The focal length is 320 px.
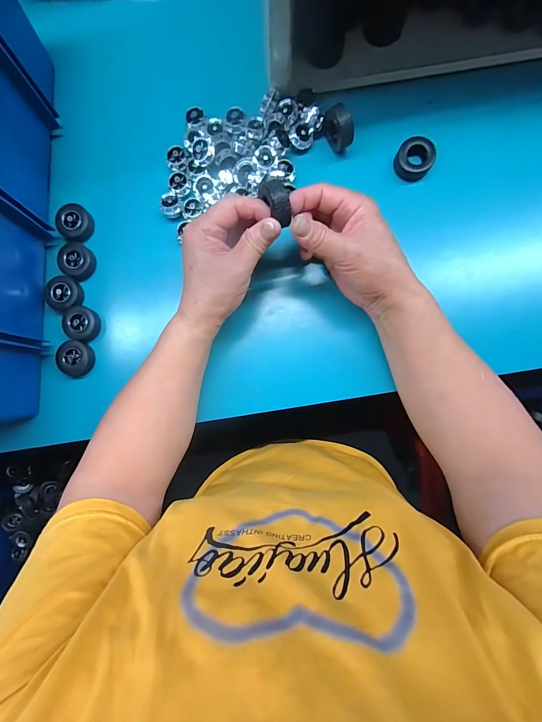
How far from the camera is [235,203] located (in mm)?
281

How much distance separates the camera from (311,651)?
159 mm

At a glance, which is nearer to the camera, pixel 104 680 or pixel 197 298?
pixel 104 680

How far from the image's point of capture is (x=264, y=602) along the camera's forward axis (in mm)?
183

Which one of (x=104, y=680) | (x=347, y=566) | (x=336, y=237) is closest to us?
(x=104, y=680)

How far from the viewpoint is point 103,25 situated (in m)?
0.430

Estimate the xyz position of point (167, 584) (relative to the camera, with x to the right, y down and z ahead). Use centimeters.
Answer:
(-6.7, 14.3, 19.2)

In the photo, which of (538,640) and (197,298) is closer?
(538,640)

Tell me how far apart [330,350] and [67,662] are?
317 mm

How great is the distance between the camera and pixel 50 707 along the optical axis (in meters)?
0.137

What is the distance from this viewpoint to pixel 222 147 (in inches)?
14.23

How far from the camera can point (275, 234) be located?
0.941 feet

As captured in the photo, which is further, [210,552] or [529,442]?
[529,442]

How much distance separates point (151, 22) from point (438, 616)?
704mm

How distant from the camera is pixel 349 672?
152 millimetres

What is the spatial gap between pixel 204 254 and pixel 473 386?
0.257 meters

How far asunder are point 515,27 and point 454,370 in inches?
14.81

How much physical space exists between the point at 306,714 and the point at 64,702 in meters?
0.118

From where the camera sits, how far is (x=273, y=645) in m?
0.161

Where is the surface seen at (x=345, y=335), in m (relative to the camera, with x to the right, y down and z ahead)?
(0.077, -0.025, 0.355)

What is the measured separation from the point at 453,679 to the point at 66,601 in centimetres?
22.2

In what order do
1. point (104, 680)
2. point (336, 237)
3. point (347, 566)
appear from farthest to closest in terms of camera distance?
point (336, 237), point (347, 566), point (104, 680)

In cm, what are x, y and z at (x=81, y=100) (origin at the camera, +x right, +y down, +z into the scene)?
(-23.5, -31.7, 40.9)
